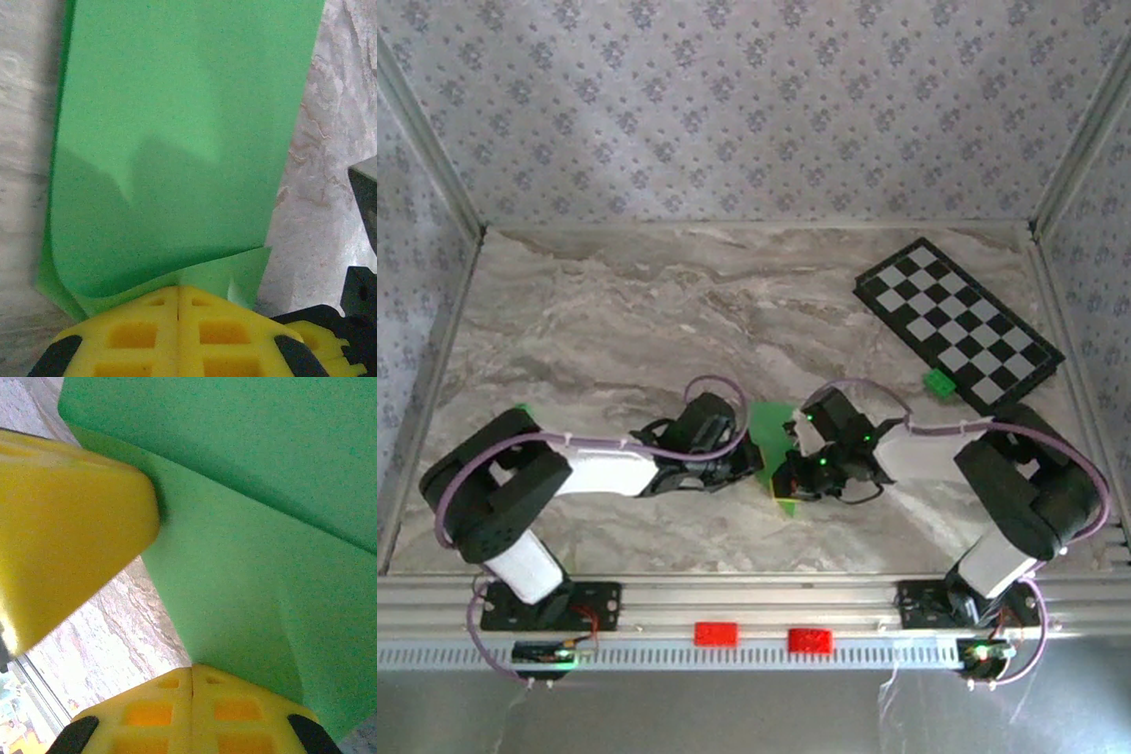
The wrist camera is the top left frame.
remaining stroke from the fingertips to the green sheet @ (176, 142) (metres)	0.017
